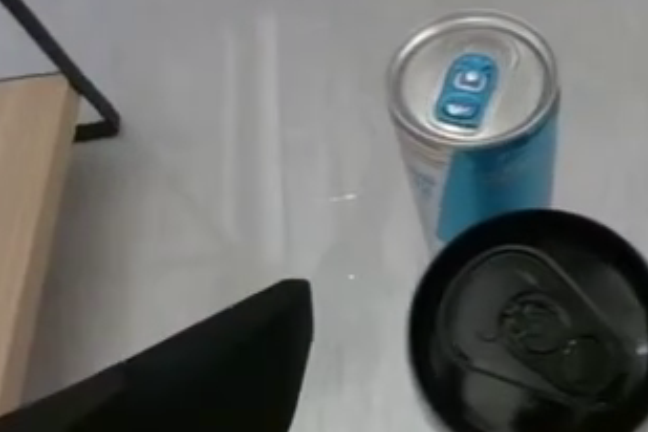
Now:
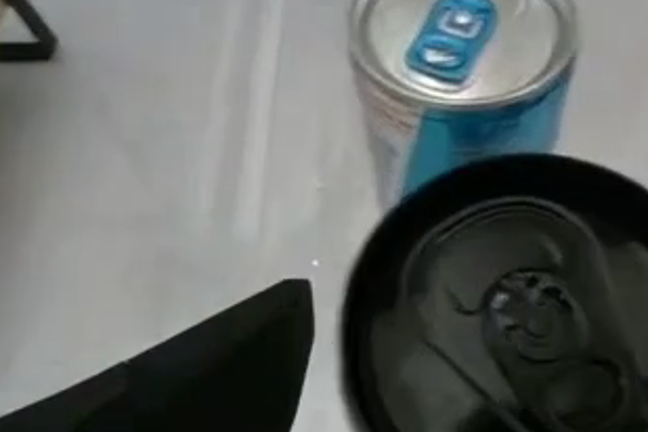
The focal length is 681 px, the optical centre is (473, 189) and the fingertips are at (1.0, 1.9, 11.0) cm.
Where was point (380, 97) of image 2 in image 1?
[418, 144]
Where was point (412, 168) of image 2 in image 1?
[446, 193]
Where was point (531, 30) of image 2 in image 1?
[524, 77]
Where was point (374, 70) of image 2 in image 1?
[411, 125]
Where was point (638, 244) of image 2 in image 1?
[599, 260]
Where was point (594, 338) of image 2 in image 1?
[576, 326]
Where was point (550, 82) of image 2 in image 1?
[544, 116]
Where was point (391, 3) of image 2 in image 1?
[415, 70]
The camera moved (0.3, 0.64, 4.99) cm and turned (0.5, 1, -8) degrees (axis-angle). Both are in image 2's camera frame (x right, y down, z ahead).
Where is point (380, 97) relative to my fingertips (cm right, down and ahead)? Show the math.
Same point in image 1: (418, 144)
Lens distortion: small
With the camera's turn undone = (418, 144) rotated by (-0.5, -1, 8) degrees = (412, 142)
Shift in y = 142 − 97 = 45 px
Pixels from centre = 142 − 189 = -47 px
Depth = (focal length × move down − pixels from centre × move ahead) / shift = (681 × 0.64 − (-47) × 4.99) / 45 = (435.84 − (-234.53)) / 45 = 670.37 / 45 = 14.9 cm
Right of the camera = (x − centre x) × depth / focal length = (380 − 473) × 14.9 / 681 = -2.0 cm
Down from the camera = (y − centre y) × depth / focal length = (97 − 189) × 14.9 / 681 = -2.0 cm
From the fingertips = (right, down, depth) − fingertips = (-2.0, -2.0, 14.9) − (1.0, 1.9, 11.0) = (-3.0, -3.9, 3.9) cm
Is that point where the fingertips would close? no
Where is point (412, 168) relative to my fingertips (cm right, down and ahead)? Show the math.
Same point in image 1: (446, 193)
Lens distortion: small
With the camera's turn undone = (446, 193) rotated by (-0.5, -1, 8) degrees = (433, 194)
Shift in y = 194 − 168 = 26 px
Pixels from centre = 194 − 189 = 5 px
Depth = (focal length × move down − pixels from centre × move ahead) / shift = (681 × 0.64 − 5 × 4.99) / 26 = (435.84 − 24.95) / 26 = 410.89 / 26 = 15.8 cm
Right of the camera = (x − centre x) × depth / focal length = (412 − 473) × 15.8 / 681 = -1.4 cm
Down from the camera = (y − centre y) × depth / focal length = (168 − 189) × 15.8 / 681 = -0.5 cm
From the fingertips = (right, down, depth) − fingertips = (-1.4, -0.5, 15.8) − (1.0, 1.9, 11.0) = (-2.4, -2.4, 4.8) cm
Is that point where the fingertips would close? no
